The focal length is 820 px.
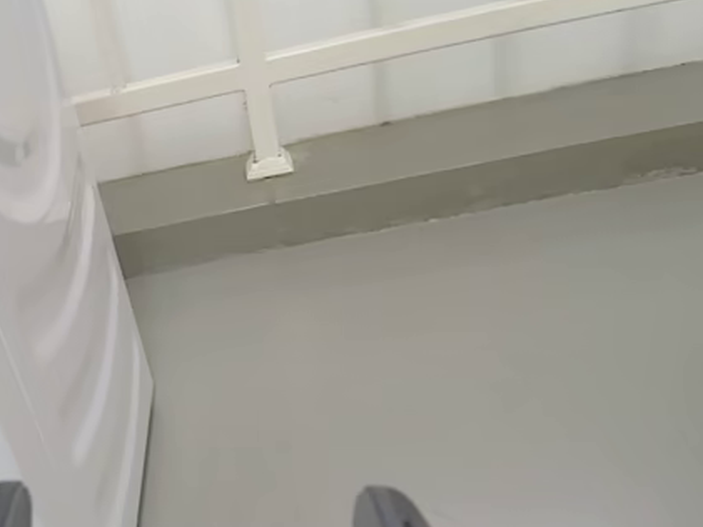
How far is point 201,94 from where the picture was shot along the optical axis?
3.902ft

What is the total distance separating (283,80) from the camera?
1213 millimetres

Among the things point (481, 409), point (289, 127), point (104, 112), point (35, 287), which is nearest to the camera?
point (35, 287)

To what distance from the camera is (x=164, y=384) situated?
929mm

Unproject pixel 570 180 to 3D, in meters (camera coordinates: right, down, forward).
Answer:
(0.286, -0.108, 1.228)

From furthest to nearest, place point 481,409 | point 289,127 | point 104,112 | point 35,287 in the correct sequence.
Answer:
point 289,127 → point 104,112 → point 481,409 → point 35,287

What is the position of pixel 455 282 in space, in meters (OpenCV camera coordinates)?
(0.121, 0.024, 1.056)

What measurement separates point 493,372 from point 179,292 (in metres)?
0.455

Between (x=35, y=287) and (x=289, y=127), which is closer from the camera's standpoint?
(x=35, y=287)

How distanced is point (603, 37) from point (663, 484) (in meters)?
0.837

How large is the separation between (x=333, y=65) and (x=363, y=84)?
0.145 m

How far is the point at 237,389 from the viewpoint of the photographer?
90.8 centimetres

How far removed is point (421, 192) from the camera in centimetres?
120.6

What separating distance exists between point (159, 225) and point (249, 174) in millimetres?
160

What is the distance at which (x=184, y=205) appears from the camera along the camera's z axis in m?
1.212

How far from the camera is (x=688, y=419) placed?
78.2 cm

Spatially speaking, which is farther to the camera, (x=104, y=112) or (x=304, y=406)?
(x=104, y=112)

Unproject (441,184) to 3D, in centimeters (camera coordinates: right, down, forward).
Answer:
(11.7, -10.7, 120.6)

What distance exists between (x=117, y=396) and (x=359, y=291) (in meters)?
0.420

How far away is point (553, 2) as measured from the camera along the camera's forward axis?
1212 mm

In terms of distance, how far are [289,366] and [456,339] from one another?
183mm

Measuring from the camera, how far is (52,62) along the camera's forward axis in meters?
0.694
